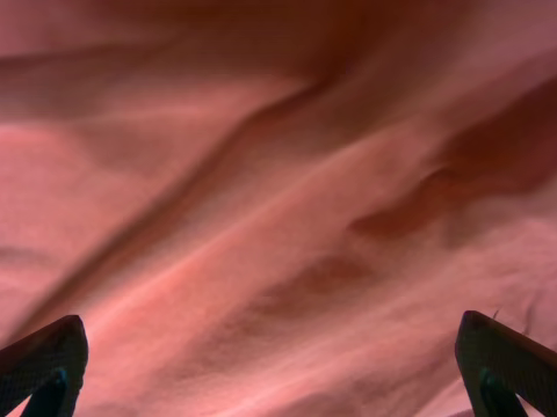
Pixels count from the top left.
Check whether the distance from the camera to the surface at 454,239 is below 10 inches.
(A) Yes
(B) No
-> A
Is it more than 6 inches from the camera to the surface at 485,64?
(A) No
(B) Yes
-> A
How much distance separates the camera from the surface at 424,139?
(A) 1.0 inches
(B) 2.1 inches
(C) 0.4 inches
(D) 4.6 inches
-> D
Next, the distance between the surface at 454,239 and the surface at 295,319.
(A) 2.6 inches
(B) 4.8 inches
-> A
Depth to the surface at 295,319, please.
(A) 5.9 inches
(B) 1.6 inches
(C) 3.1 inches
-> A
The surface at 351,240 — depth?
(A) 18.5 inches
(B) 9.9 inches
(C) 34.5 inches
(D) 5.3 inches
-> D
In this picture, how far from the camera is the surface at 209,316?
(A) 11.8 inches
(B) 23.1 inches
(C) 6.0 inches
(D) 45.2 inches
-> C
